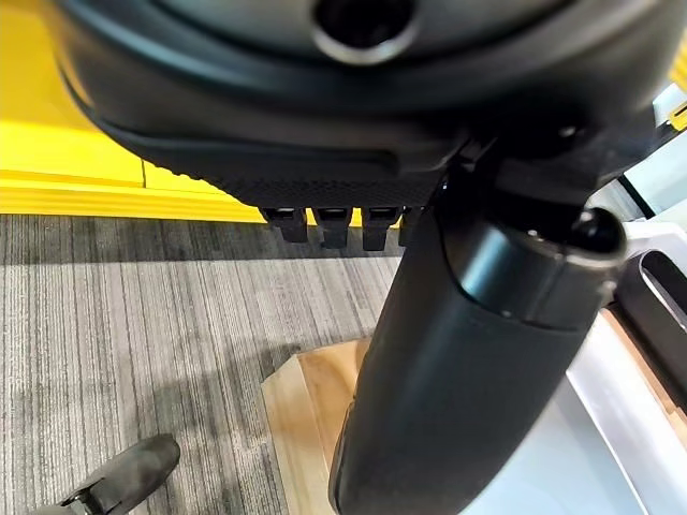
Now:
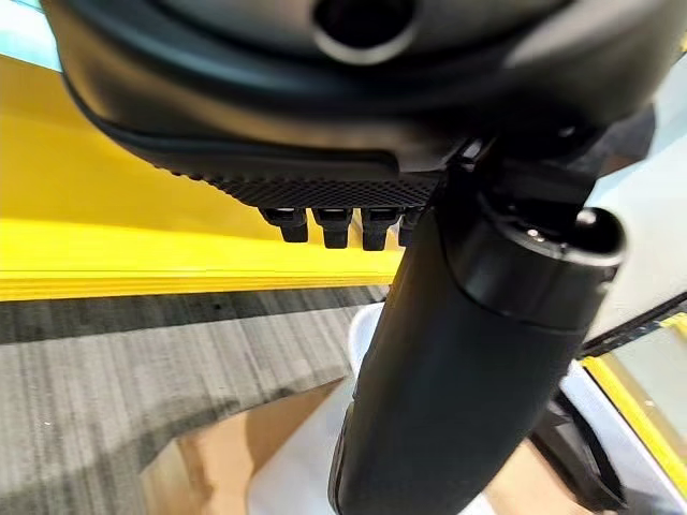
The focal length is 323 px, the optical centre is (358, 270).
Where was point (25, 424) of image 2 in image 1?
[173, 329]
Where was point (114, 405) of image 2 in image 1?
[240, 322]
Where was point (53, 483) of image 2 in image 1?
[195, 379]
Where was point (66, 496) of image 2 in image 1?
[205, 392]
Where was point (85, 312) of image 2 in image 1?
[216, 241]
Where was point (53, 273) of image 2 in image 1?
[197, 196]
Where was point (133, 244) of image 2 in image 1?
hidden
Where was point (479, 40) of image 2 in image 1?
on the gripper
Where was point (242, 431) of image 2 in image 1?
[352, 356]
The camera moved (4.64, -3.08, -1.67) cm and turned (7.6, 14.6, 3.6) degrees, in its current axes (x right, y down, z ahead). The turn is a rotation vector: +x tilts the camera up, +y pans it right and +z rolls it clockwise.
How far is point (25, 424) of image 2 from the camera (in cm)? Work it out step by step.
Same point in image 1: (173, 329)
Lens distortion: too large to triangulate
Depth ≈ 46.2 cm
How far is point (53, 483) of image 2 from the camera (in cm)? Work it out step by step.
Same point in image 1: (195, 379)
Lens distortion: too large to triangulate
Depth ≈ 43.9 cm
